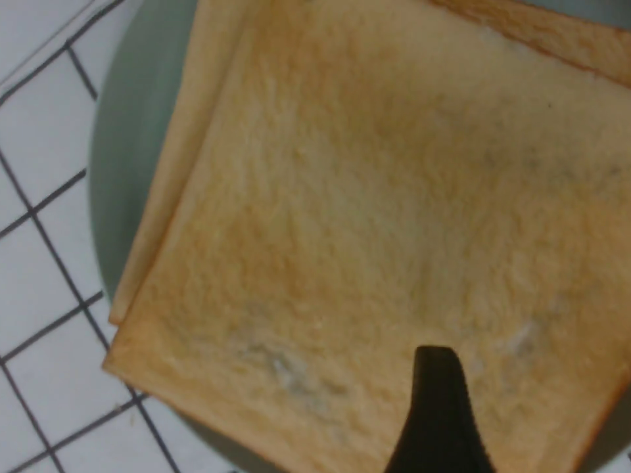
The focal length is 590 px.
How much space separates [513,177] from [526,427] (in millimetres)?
58

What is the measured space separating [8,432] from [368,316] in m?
0.176

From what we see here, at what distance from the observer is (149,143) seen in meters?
0.197

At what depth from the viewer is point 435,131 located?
0.133 metres

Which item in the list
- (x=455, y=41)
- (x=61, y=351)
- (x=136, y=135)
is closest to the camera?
(x=455, y=41)

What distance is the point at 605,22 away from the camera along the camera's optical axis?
15.8cm

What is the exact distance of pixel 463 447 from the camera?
84 millimetres

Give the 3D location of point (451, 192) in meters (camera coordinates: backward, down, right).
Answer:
(-0.133, -0.010, 0.031)

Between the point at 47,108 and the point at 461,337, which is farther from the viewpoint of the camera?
the point at 47,108

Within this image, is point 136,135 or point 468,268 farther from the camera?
point 136,135

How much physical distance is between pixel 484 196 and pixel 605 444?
0.261 ft

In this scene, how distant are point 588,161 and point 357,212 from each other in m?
0.051

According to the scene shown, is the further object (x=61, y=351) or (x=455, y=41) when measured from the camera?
(x=61, y=351)

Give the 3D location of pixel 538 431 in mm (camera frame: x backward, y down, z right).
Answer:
(-134, 45, 51)

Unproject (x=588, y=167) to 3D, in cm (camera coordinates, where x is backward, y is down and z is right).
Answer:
(-12.4, -1.5, 5.8)

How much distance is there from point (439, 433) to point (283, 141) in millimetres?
78

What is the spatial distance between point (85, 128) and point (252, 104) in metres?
0.101

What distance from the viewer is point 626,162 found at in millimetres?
122

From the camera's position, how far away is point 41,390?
23.3 centimetres

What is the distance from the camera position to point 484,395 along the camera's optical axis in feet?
0.447

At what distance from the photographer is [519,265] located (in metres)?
0.131

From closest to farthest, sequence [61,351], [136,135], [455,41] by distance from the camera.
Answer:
1. [455,41]
2. [136,135]
3. [61,351]

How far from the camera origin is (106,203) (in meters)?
0.191
